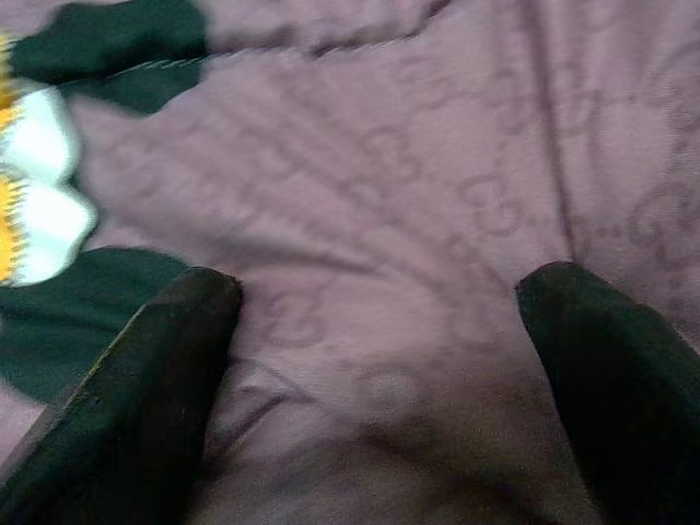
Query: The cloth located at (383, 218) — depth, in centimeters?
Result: 10.1 cm
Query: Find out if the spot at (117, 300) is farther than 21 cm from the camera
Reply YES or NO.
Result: NO
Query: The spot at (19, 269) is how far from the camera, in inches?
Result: 4.2 in
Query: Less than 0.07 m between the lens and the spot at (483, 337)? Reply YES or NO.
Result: NO
